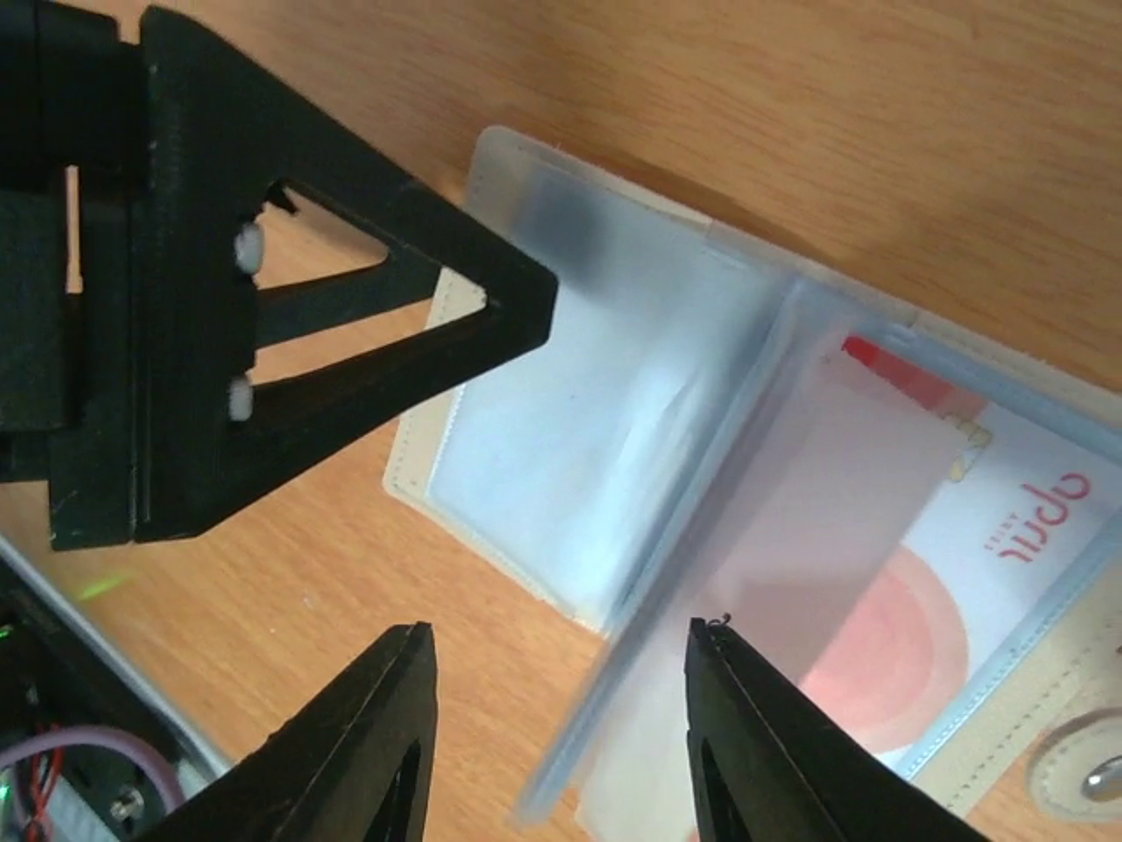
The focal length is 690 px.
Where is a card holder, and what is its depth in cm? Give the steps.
Location: (598, 463)
Edge pixels: (401, 423), (1062, 711)
Size in the image = sqrt((1062 - 401)**2 + (711 - 423)**2) = 721 px
Physical size ~ 16.4 cm
Distance from the camera = focal length * physical size / size in the image = 690 * 16.4 / 721 = 15.7 cm
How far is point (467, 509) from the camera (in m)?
0.19
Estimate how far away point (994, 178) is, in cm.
12.1
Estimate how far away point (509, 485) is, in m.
0.18
